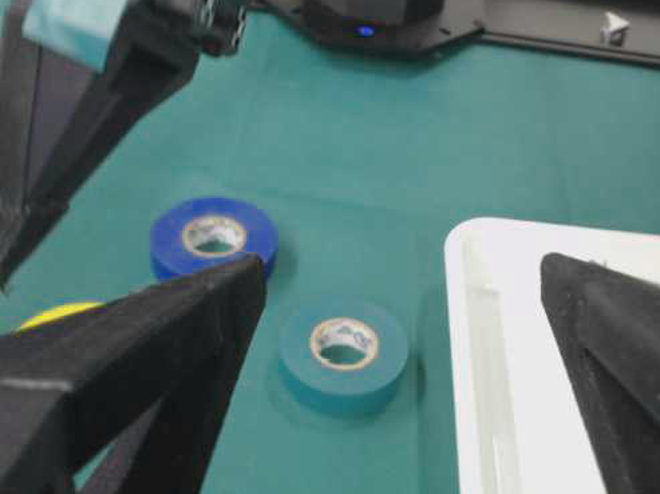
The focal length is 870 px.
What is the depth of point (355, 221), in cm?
56.3
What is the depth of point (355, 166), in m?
0.604
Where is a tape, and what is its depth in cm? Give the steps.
Location: (204, 233)
Endpoints: (150, 240), (277, 236)
Span in the image = sqrt((277 - 150)^2 + (240 - 236)^2) = 127 px
True span ≈ 7.2 cm
Depth = focal length * true span / span in the image = 870 * 7.2 / 127 = 49.3 cm
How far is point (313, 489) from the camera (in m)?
0.419
